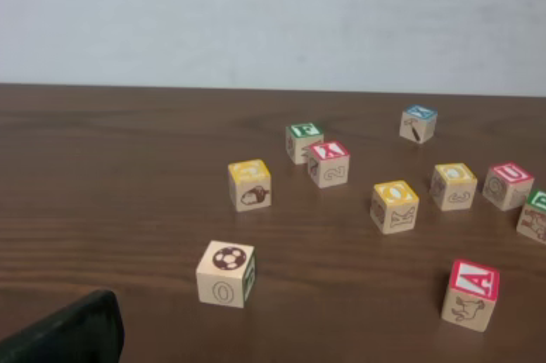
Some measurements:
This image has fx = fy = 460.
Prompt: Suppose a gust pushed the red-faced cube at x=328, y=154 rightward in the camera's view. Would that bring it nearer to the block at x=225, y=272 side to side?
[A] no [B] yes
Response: A

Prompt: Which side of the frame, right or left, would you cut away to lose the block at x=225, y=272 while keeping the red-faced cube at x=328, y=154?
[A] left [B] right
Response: A

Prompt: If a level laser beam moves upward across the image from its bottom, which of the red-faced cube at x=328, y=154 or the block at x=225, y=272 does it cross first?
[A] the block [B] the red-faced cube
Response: A

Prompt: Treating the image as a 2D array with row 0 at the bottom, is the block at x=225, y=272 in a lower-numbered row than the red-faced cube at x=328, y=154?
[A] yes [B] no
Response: A

